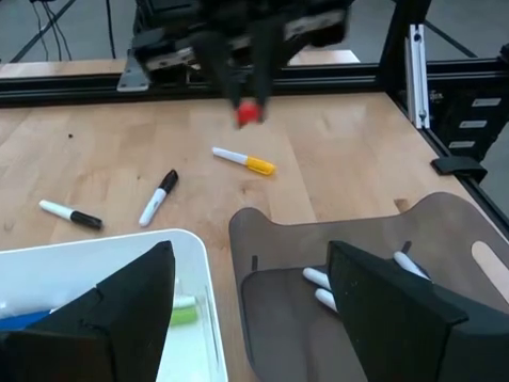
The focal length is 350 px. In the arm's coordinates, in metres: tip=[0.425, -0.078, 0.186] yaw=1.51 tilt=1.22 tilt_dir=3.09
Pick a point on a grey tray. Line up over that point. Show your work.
Grey tray: at (427, 226)
Going straight down, the gripper lands: below the picture
Gap right in the picture ~ 0.169 m
Gap up in the picture ~ 0.135 m
Picture right, in the arm's axes = (cos(yaw), sin(yaw)) = (cos(1.51), sin(1.51)) = (0.061, 0.998)
Picture up, in the arm's axes = (-sin(yaw), cos(yaw)) = (-0.998, 0.061)
Move = gap right * picture right + gap up * picture up = 0.169 * (0.061, 0.998) + 0.135 * (-0.998, 0.061) = (-0.124, 0.177) m
Target = tip + move = (0.425, -0.078) + (-0.124, 0.177) = (0.301, 0.099) m
Length of the move = sqrt((-0.124)**2 + 0.177**2) = 0.216 m
Lined up before the move (within 0.02 m)? 0.216 >= 0.02, so no
